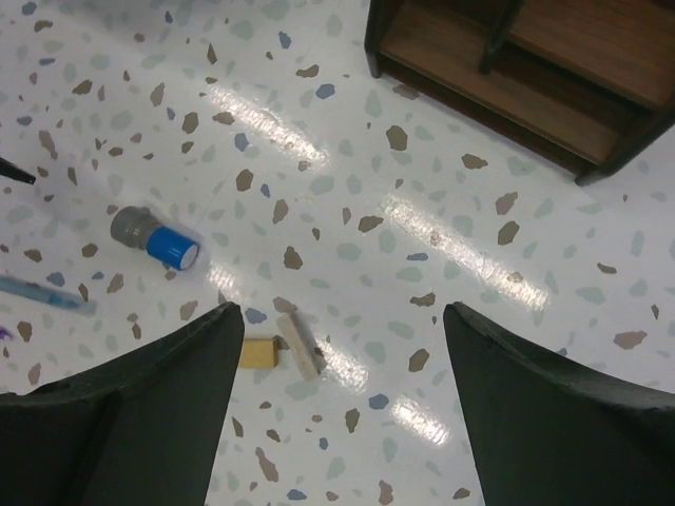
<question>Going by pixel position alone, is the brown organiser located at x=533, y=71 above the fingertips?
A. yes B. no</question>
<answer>A. yes</answer>
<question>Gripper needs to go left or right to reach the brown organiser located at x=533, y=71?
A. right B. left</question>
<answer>A. right</answer>
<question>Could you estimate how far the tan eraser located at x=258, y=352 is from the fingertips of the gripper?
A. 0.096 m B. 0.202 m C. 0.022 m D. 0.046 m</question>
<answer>B. 0.202 m</answer>
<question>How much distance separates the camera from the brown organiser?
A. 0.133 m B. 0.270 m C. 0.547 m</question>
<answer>B. 0.270 m</answer>
